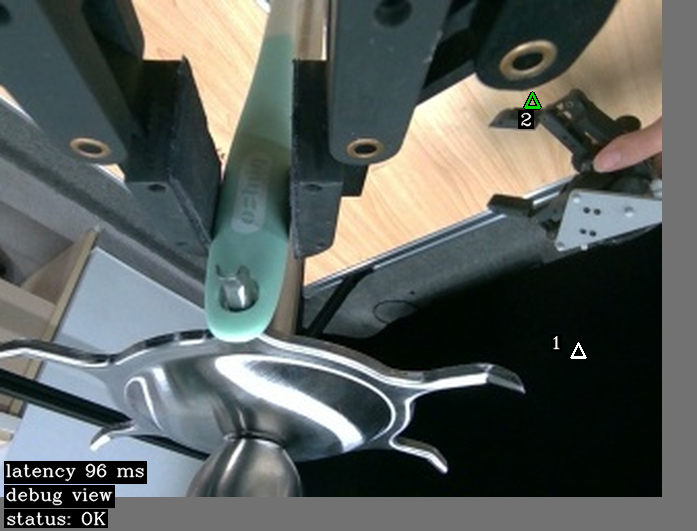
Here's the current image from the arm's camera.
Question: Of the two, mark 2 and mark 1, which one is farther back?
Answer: mark 1

